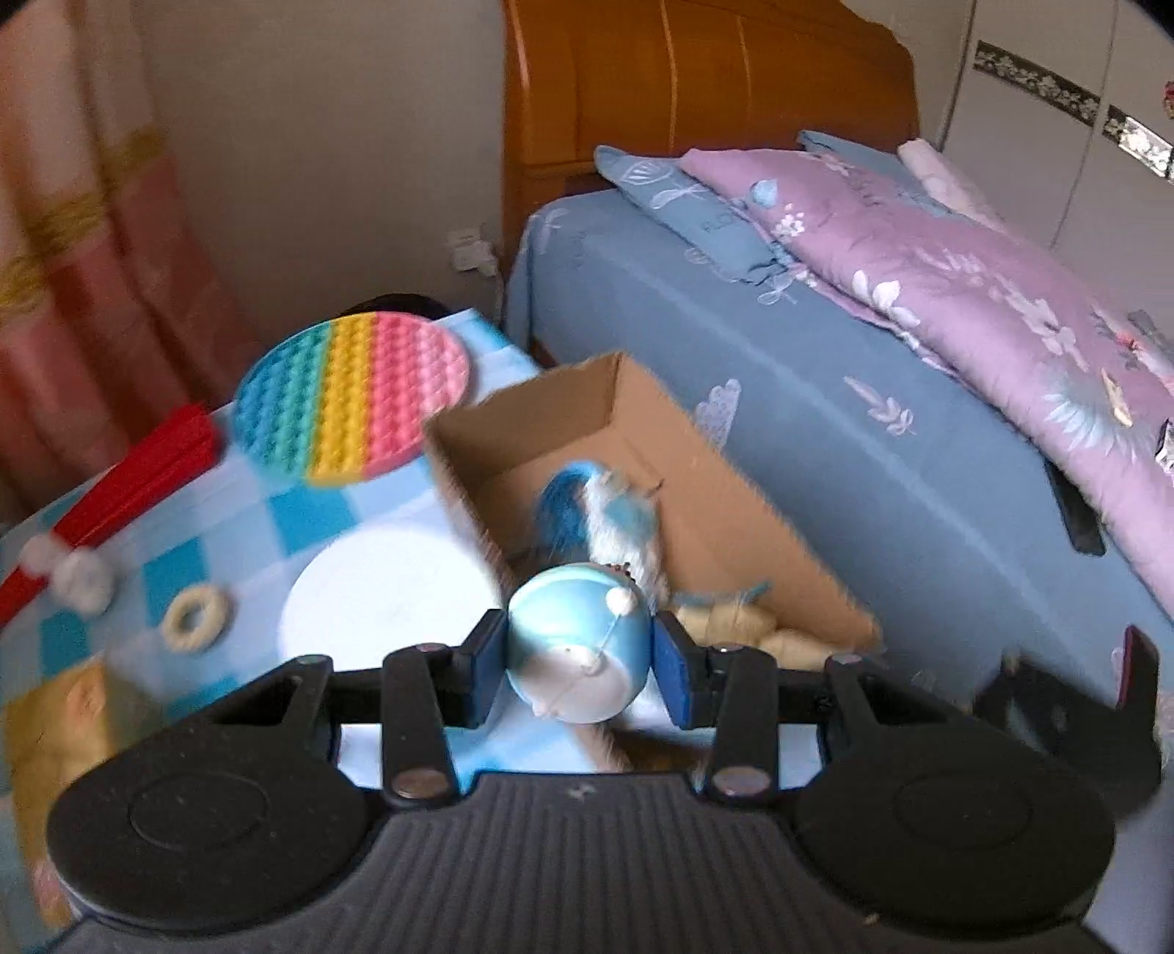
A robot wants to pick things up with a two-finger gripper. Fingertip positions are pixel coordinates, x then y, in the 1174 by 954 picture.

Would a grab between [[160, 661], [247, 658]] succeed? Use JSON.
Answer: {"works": false, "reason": "slips"}

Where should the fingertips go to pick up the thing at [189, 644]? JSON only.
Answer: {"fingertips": [[165, 663], [233, 580]]}

